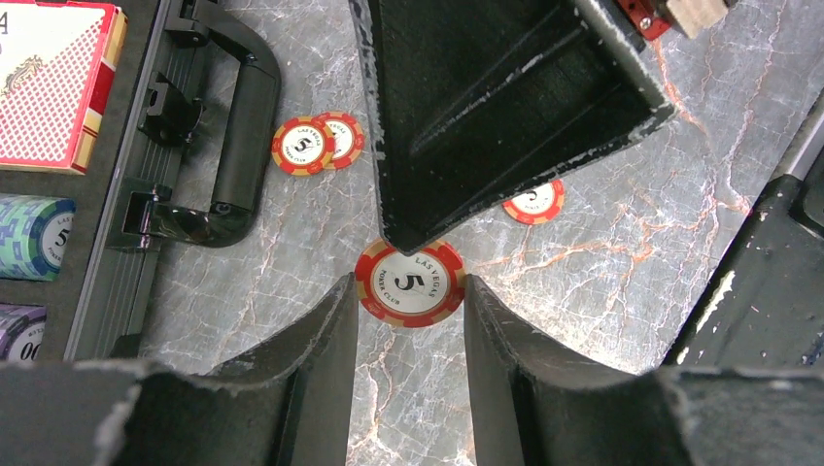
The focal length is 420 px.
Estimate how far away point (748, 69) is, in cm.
28.3
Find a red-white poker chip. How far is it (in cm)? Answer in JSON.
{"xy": [533, 208], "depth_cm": 25.7}
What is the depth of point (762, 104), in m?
0.277
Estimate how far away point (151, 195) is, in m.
0.205
